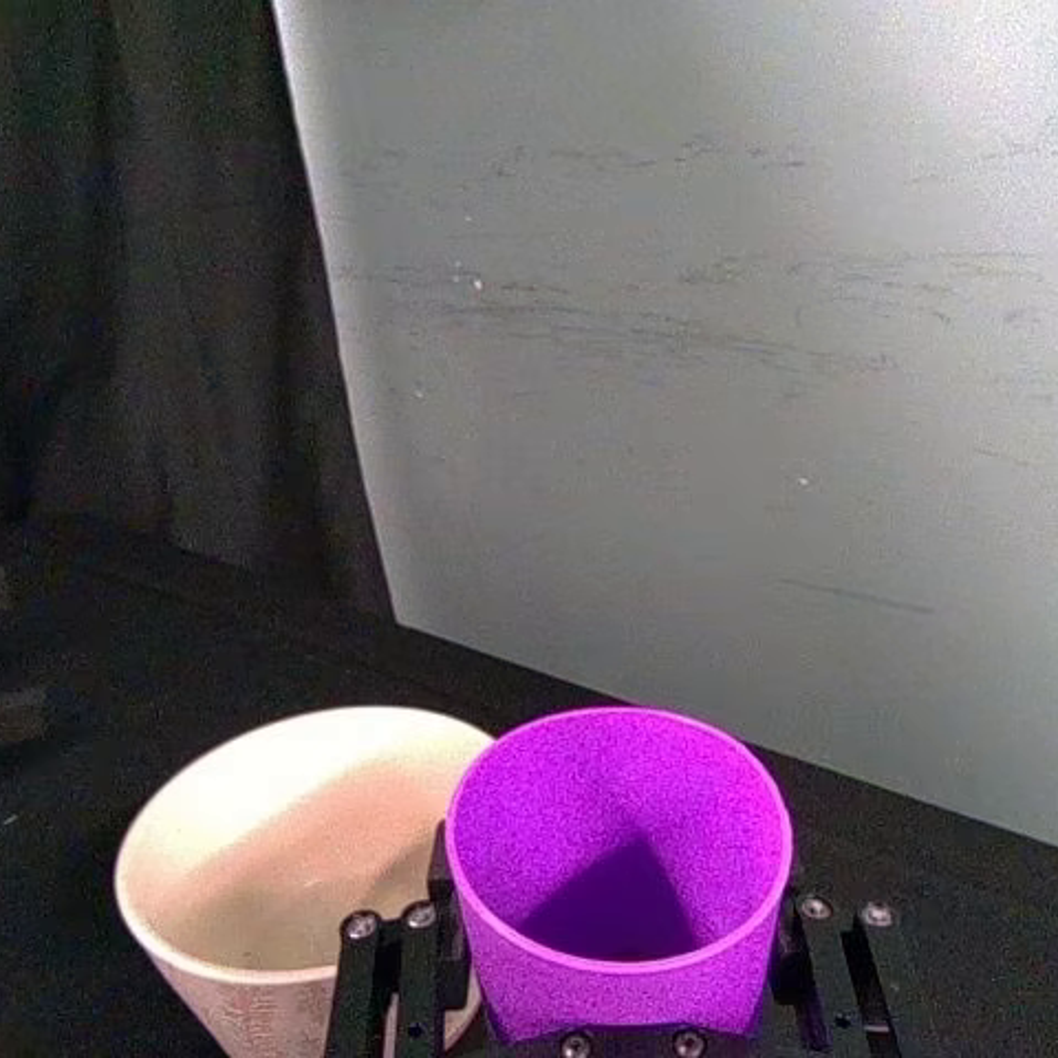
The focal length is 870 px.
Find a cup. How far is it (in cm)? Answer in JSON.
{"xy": [618, 865], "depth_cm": 16.0}
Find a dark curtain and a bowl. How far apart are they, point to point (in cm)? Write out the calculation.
Dark curtain: pixel (69, 287), depth ≈ 79.1 cm
Bowl: pixel (289, 860), depth ≈ 33.9 cm
Difference across the image ≈ 49.0 cm
Depth difference = 79.1 − 33.9 = 45.2 cm
Total distance = √(difference across the image² + depth difference²) = √(49.0² + 45.2²) = 66.7 cm
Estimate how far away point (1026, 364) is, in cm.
58.0
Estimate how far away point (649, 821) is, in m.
0.157
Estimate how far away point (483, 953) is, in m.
0.125
